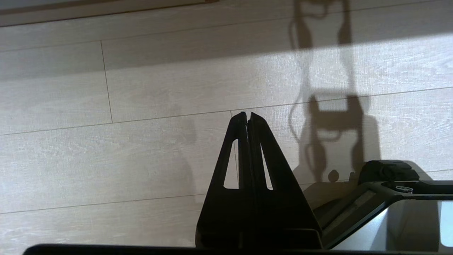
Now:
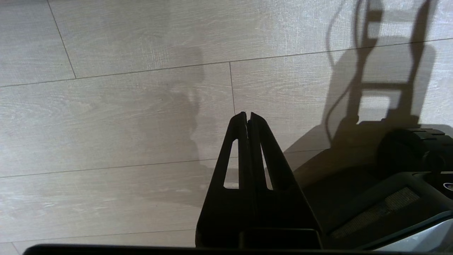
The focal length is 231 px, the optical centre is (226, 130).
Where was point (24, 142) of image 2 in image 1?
[57, 177]
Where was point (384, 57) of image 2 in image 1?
[346, 106]
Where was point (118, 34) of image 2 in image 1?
[150, 91]
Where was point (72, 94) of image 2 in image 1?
[106, 135]
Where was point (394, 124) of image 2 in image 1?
[367, 160]
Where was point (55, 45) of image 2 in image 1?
[102, 98]
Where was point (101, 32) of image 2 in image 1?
[137, 89]
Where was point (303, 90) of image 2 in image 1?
[288, 132]
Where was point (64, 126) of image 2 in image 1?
[94, 162]
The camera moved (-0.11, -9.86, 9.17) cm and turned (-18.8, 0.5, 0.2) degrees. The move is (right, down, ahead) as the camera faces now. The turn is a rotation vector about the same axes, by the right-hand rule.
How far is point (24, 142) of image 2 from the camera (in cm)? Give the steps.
In image 1: (57, 177)
Lens distortion: small
Corrected for the turn = (57, 177) rotated by (18.8, -0.5, -0.2) degrees = (56, 101)
Parallax in y = 101 - 142 = -41 px
Pixels from centre = 101 - 130 = -29 px
Depth = (focal length · move down - pixels from centre · move ahead) / parallax = (231 · (-9.86) - (-29) · 9.17) / (-41) = (-2277.66 - (-265.93)) / (-41) = -2011.73 / (-41) = 49.1 cm
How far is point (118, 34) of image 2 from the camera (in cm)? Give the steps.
In image 1: (150, 91)
Lens distortion: small
Corrected for the turn = (150, 91) rotated by (18.8, -0.5, -0.2) degrees = (138, 5)
Parallax in y = 5 - 34 = -29 px
Pixels from centre = 5 - 130 = -125 px
Depth = (focal length · move down - pixels from centre · move ahead) / parallax = (231 · (-9.86) - (-125) · 9.17) / (-29) = (-2277.66 - (-1146.25)) / (-29) = -1131.41 / (-29) = 39.0 cm
